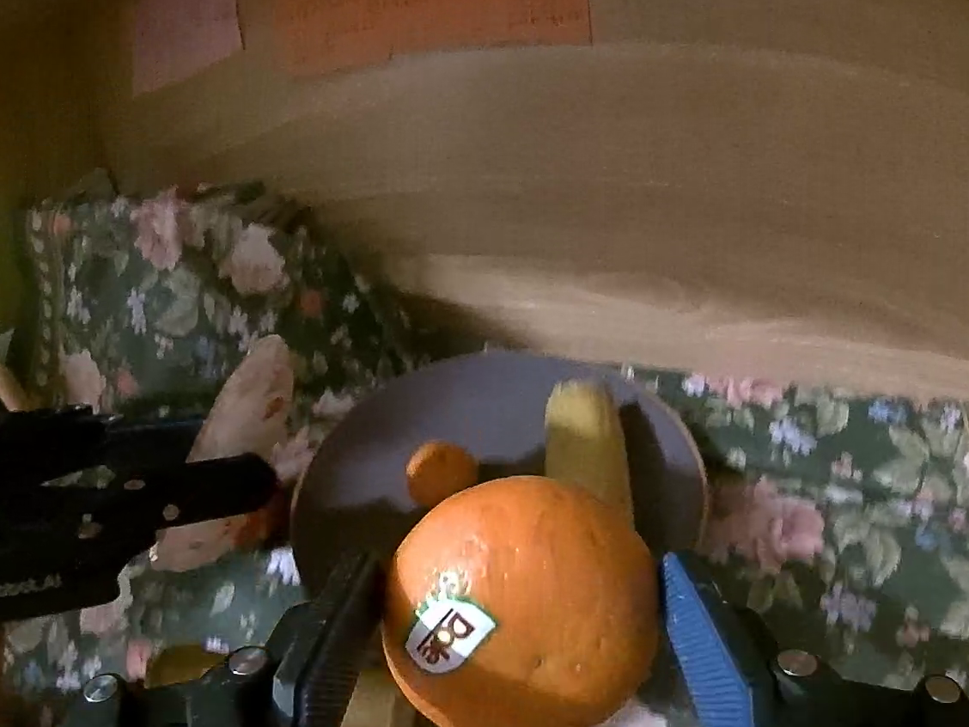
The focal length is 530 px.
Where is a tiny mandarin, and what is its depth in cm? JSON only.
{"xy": [436, 473], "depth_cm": 23.4}
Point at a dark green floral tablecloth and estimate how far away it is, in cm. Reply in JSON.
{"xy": [877, 544], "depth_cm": 20.9}
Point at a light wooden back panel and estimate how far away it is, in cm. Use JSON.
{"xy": [703, 203], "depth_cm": 25.5}
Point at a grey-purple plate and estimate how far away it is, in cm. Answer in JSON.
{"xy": [362, 478], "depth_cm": 26.1}
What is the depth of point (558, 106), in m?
0.245
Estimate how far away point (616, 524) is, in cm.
10.6
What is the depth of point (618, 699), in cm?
9.8
